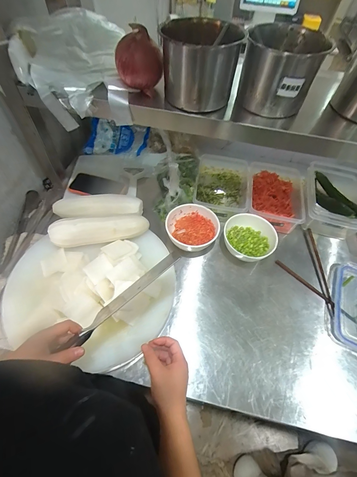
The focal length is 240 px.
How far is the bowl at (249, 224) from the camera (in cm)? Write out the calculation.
Opposite edges: (223, 237), (278, 237)
True size ≈ 14.4 cm
Size in the image = 278 - 223 = 55 px
Depth = focal length * true size / size in the image = 240 * 14.4 / 55 = 62.8 cm
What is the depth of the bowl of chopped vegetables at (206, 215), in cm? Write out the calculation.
Opposite edges: (165, 227), (220, 227)
True size ≈ 14.8 cm
Size in the image = 220 - 165 = 55 px
Depth = focal length * true size / size in the image = 240 * 14.8 / 55 = 64.6 cm
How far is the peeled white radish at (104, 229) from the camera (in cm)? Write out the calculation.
Opposite edges: (48, 234), (149, 228)
True size ≈ 24.8 cm
Size in the image = sqrt((149 - 48)^2 + (234 - 228)^2) = 101 px
Depth = focal length * true size / size in the image = 240 * 24.8 / 101 = 58.9 cm
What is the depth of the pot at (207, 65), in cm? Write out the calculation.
Opposite edges: (201, 17), (201, 113)
True size ≈ 18.7 cm
Size in the image = 113 - 17 = 96 px
Depth = focal length * true size / size in the image = 240 * 18.7 / 96 = 46.8 cm
